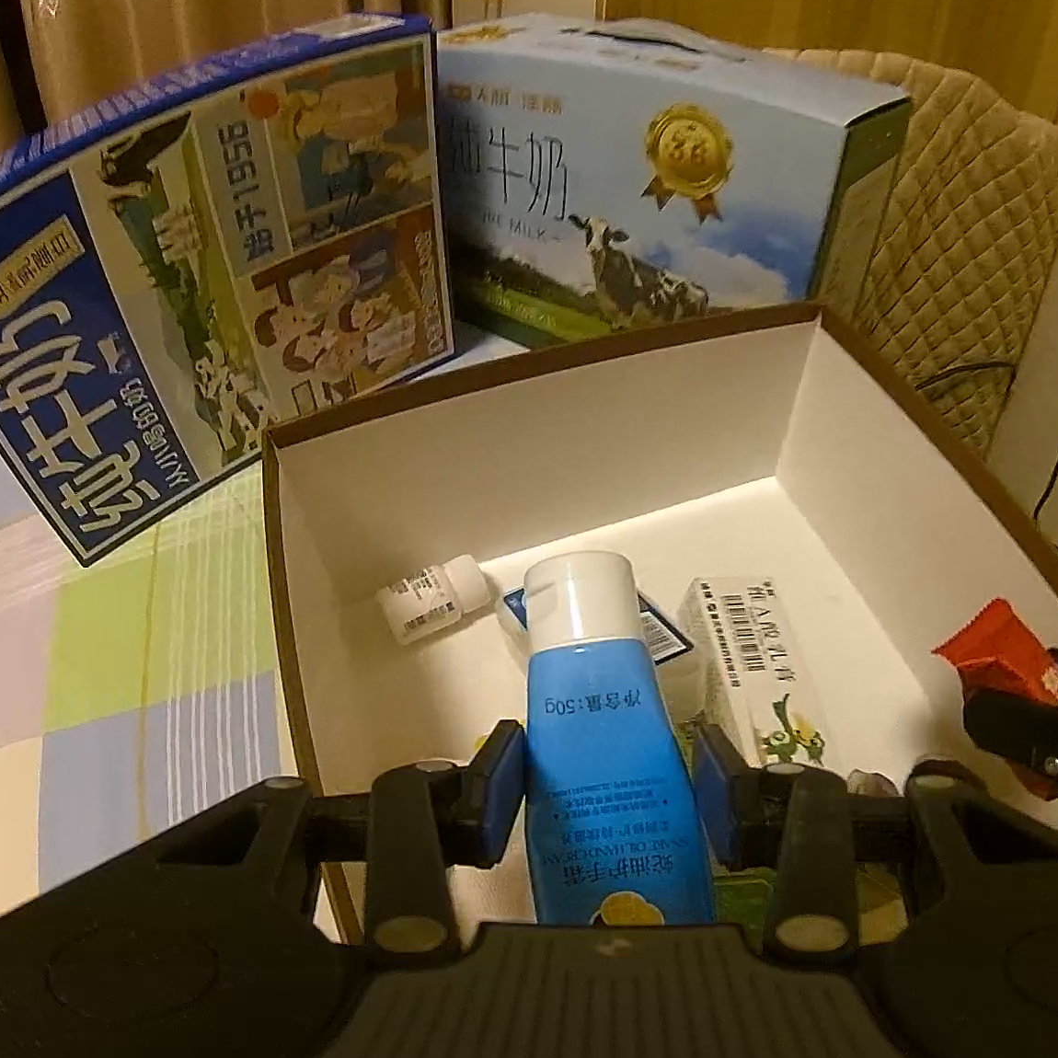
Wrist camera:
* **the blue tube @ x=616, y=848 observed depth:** 12.9 centimetres
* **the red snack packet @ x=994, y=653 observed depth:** 17.7 centimetres
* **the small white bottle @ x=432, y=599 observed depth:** 29.1 centimetres
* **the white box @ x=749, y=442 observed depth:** 34.1 centimetres
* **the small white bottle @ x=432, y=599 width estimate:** 2.7 centimetres
